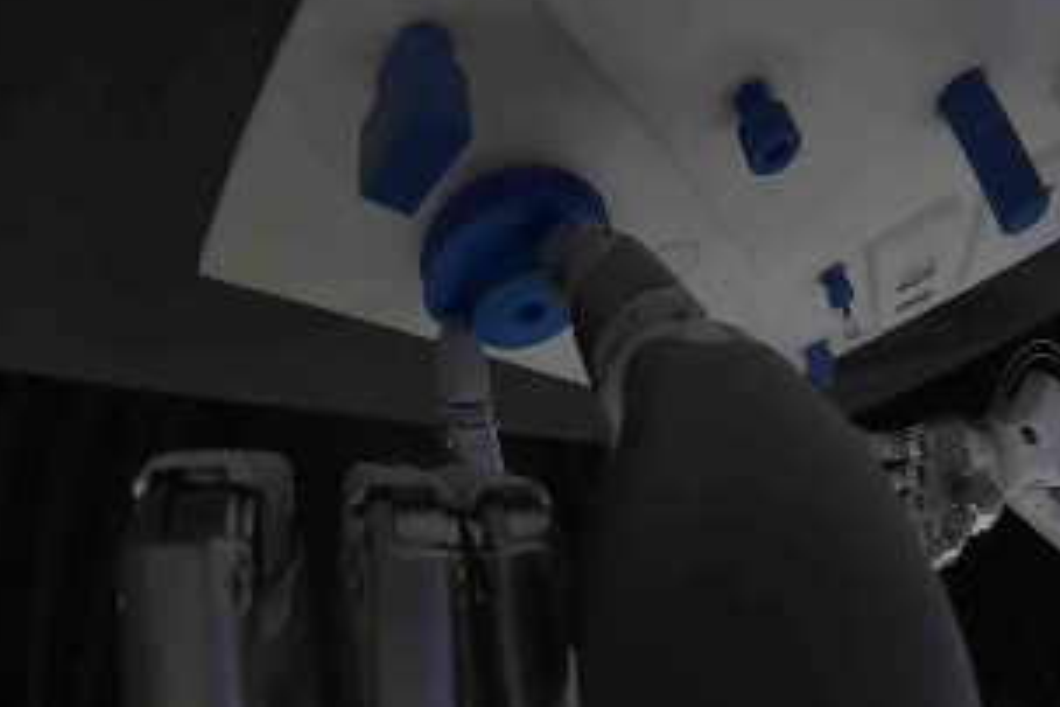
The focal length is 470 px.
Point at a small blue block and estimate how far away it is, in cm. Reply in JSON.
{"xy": [418, 113], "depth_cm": 6.9}
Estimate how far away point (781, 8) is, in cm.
7.5
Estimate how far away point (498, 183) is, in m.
0.12
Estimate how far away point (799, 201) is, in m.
0.13
